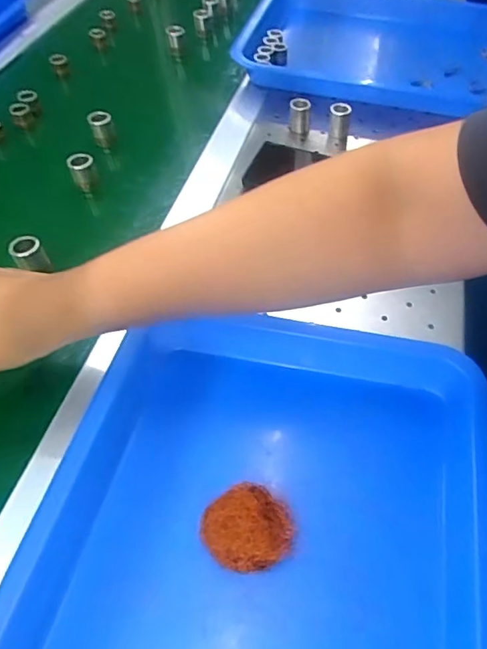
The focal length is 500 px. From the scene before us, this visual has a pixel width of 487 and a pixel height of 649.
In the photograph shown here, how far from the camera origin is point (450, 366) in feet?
1.12

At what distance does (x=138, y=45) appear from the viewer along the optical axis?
0.78 metres

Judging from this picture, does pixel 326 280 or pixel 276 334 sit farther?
pixel 276 334

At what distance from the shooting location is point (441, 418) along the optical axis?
0.34m

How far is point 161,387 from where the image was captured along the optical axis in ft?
1.20

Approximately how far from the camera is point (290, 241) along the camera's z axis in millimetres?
293

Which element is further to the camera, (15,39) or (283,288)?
(15,39)

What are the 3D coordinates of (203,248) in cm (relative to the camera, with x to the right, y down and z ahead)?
(-2.1, -4.5, 30.7)

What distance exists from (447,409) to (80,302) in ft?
0.83

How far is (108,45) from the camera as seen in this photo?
0.75 metres

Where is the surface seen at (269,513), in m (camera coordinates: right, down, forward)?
(0.018, 0.114, 0.304)

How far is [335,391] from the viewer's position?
1.219 ft

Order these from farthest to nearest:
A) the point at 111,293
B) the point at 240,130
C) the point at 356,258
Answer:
the point at 240,130
the point at 111,293
the point at 356,258

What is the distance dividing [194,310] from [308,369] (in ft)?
0.33

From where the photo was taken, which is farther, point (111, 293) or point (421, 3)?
point (421, 3)

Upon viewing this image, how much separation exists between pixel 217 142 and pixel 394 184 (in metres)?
0.37

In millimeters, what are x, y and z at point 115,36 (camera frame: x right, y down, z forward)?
(-176, -415, 766)

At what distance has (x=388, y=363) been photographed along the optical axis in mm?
358

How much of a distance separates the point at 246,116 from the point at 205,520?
1.641 feet

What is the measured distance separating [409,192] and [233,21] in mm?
686

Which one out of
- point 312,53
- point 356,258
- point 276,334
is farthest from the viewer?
point 312,53

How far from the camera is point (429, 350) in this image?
348mm

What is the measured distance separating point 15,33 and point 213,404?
2.207 ft
